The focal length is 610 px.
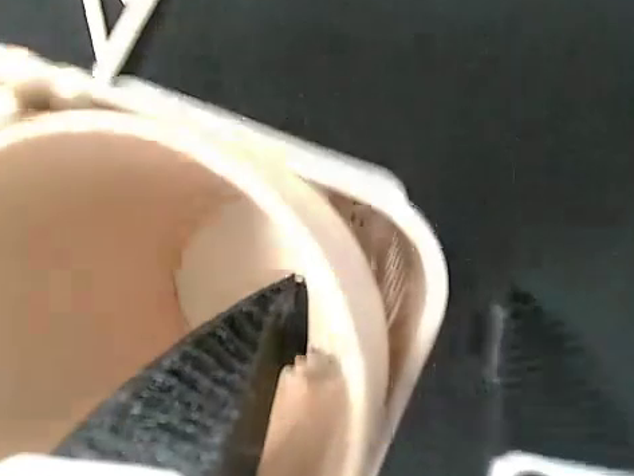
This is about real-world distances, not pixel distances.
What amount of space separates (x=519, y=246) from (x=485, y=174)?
3.4 cm

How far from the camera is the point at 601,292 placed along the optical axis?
0.263 meters

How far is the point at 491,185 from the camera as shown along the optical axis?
0.852 feet

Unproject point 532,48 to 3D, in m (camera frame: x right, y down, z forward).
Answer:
(0.091, -0.080, 0.250)

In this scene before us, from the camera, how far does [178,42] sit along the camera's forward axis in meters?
0.260

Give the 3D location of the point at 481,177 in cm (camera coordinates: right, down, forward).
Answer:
(7.1, -2.6, 26.0)

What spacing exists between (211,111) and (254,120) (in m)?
0.019

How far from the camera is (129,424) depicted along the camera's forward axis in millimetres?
92

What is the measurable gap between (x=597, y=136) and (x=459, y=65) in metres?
0.066

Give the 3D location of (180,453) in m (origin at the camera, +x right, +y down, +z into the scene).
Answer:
(-0.019, 0.030, 0.087)

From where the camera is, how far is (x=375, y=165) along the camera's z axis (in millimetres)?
263

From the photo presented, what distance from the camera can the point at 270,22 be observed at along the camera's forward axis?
10.07 inches

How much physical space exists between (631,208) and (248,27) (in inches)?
7.14

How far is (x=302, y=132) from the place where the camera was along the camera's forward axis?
0.262 meters

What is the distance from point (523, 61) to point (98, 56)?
0.182m

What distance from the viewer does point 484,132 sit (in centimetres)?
25.7

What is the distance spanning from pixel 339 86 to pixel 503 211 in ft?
0.292

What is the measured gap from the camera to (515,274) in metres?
0.265
